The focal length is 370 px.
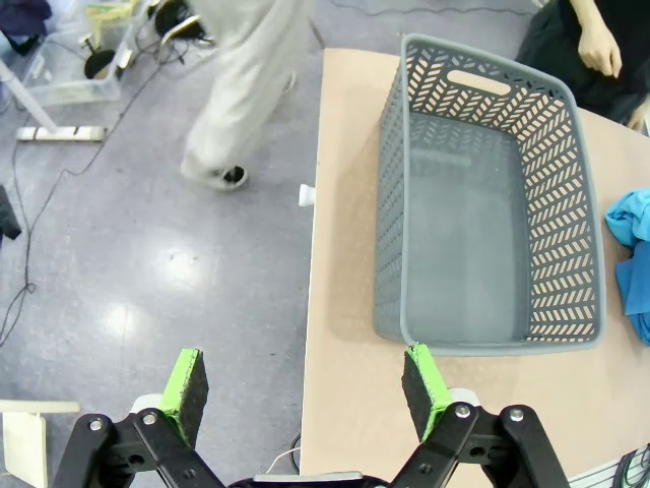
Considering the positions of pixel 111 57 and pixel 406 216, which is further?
pixel 111 57

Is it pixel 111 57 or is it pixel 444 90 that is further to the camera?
pixel 111 57

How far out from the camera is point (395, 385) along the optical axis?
1.215ft

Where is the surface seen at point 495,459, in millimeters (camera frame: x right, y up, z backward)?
(48, -61, -85)

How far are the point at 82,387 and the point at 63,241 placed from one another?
560 millimetres

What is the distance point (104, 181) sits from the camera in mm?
1249

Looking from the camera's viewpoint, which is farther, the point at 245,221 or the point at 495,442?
the point at 245,221

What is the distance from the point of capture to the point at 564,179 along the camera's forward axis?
0.358m

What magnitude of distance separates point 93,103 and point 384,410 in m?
1.662

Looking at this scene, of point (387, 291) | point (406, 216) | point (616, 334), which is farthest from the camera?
point (616, 334)

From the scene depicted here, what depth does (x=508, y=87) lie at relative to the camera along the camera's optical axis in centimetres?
48.9

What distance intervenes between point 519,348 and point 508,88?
0.406m

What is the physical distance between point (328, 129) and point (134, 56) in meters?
1.483

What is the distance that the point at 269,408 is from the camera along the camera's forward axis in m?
1.137

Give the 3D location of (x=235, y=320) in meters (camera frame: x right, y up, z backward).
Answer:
(-0.305, -0.251, -1.191)

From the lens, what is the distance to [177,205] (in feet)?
4.129

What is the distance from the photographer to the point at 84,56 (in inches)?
53.00

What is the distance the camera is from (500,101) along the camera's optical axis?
1.302ft

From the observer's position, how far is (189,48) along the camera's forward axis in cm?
143.0

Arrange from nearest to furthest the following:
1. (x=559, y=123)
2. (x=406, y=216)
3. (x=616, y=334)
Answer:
(x=406, y=216), (x=559, y=123), (x=616, y=334)

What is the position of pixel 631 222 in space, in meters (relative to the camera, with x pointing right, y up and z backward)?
(0.465, 0.036, -0.424)

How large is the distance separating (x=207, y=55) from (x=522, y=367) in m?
1.627

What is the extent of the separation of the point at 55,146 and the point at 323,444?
5.316 feet
